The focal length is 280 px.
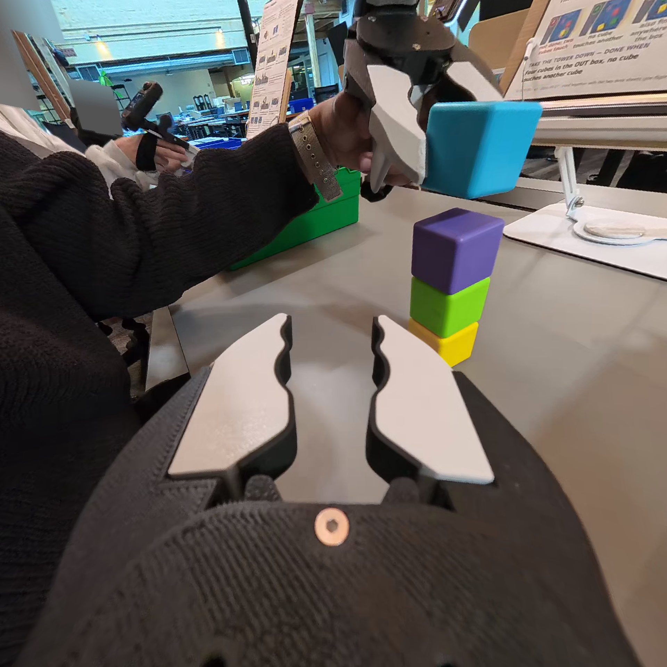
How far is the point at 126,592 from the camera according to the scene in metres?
0.042

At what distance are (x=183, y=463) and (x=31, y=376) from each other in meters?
0.192

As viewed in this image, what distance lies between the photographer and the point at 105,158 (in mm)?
570

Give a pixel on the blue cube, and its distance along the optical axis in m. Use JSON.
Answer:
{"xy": [476, 148], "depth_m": 0.140}

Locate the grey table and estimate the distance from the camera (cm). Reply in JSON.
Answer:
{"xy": [559, 361], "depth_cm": 24.1}

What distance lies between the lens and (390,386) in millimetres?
87

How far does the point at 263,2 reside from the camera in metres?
4.828

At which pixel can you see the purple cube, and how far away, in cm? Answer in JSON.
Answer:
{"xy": [454, 249], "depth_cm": 17.1}

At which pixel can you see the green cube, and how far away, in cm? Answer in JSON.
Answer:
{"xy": [445, 305], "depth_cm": 20.1}

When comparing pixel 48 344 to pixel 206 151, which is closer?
pixel 48 344

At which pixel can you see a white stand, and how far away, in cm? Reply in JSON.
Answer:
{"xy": [592, 231], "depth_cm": 37.6}

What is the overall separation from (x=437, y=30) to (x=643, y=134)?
0.737 ft

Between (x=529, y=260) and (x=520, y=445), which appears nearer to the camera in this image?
(x=520, y=445)

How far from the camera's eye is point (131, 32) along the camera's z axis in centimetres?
465.9

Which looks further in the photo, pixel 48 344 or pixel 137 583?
pixel 48 344

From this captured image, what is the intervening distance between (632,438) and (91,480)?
36.8 cm

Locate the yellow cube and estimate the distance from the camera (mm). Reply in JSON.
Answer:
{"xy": [451, 343], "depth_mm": 228}

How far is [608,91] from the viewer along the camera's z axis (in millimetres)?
273

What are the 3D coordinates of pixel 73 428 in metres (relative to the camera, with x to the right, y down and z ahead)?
(-0.187, 0.068, 0.201)

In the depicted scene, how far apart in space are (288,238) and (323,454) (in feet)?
1.259

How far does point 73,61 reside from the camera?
4.626 meters

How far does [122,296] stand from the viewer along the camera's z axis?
0.299 meters

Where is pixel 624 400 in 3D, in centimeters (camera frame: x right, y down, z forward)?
(21.5, 5.0, 20.7)
